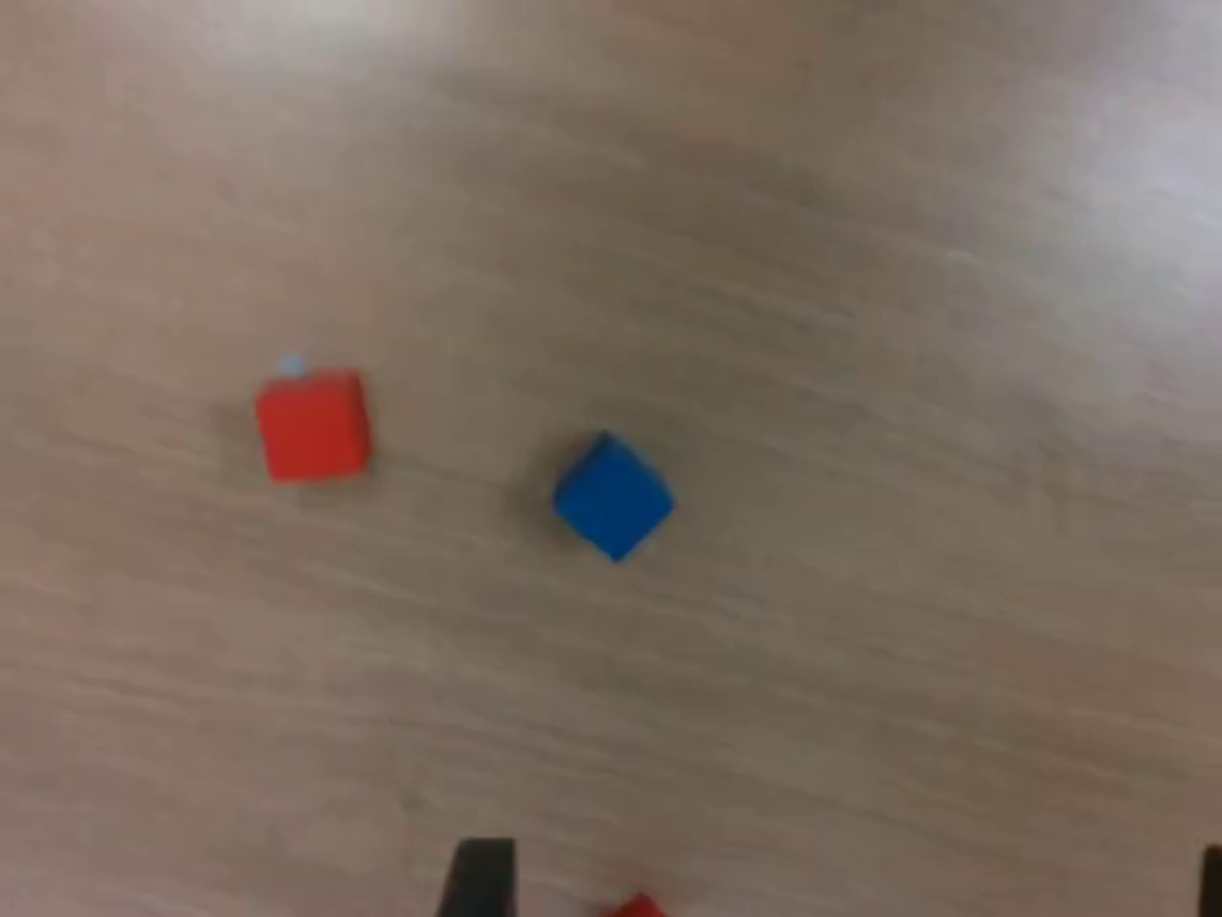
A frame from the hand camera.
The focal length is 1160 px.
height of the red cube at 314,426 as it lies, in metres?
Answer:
about 0.027 metres
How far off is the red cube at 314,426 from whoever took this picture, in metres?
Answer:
about 0.322 metres
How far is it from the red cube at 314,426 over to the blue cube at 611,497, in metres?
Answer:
about 0.085 metres
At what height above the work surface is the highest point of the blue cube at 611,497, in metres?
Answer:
about 0.028 metres
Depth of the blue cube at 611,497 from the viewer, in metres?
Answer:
about 0.331 metres
